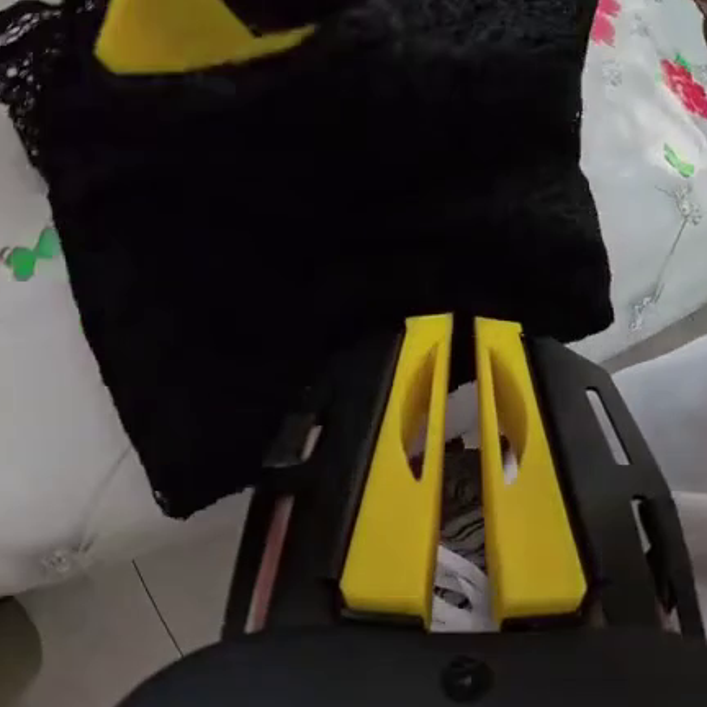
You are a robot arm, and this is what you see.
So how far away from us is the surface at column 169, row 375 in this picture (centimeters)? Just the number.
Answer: 20.7
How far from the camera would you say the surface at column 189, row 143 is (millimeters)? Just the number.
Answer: 206
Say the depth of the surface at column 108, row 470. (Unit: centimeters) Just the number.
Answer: 21.3
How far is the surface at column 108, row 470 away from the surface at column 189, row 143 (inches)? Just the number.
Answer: 6.3
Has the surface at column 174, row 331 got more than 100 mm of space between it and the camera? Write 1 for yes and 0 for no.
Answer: 1
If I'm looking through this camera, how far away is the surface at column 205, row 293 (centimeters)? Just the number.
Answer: 21.0
